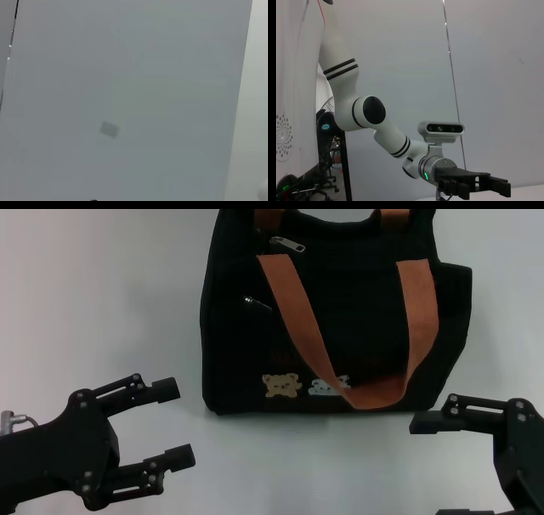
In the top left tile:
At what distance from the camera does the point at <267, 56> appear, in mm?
927 millimeters
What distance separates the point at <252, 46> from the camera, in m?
0.933 meters
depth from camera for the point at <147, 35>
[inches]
37.6 inches
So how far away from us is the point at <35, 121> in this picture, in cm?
96.5 centimeters
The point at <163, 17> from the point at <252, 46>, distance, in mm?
155 millimeters
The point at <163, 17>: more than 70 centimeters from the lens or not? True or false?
true
